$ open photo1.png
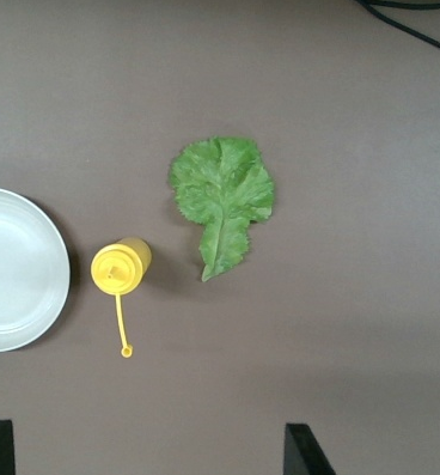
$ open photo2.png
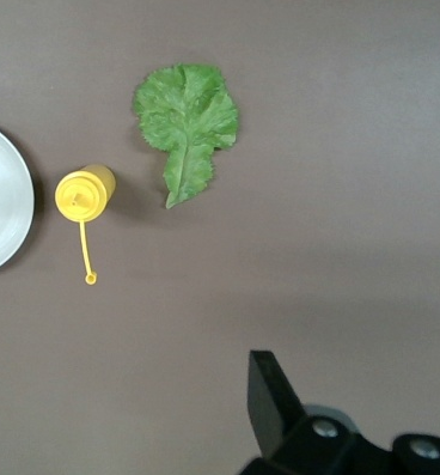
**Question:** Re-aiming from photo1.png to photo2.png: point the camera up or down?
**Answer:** down

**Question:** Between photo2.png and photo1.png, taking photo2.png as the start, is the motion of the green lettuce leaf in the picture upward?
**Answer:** no

